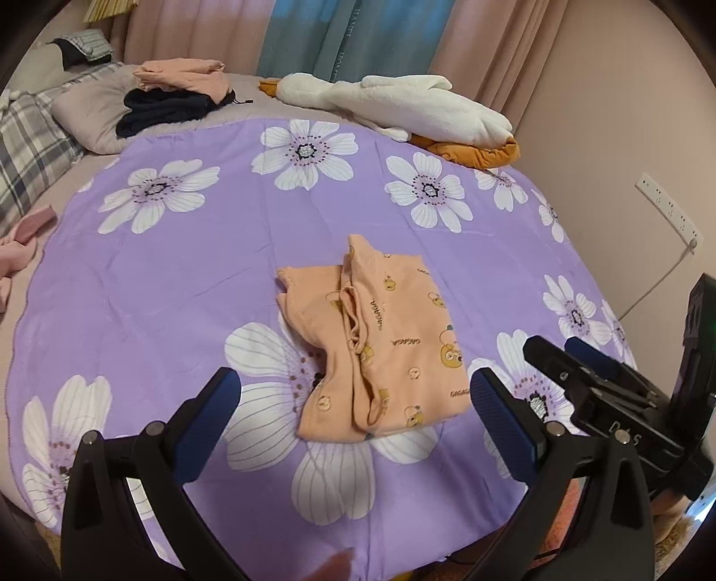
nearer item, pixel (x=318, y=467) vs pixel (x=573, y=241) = pixel (x=318, y=467)
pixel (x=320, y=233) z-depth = 16.2 inches
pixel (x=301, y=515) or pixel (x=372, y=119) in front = pixel (x=301, y=515)
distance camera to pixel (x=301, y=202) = 17.9 inches
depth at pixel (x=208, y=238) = 13.6 inches
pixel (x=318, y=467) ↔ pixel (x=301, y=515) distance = 1.9 inches
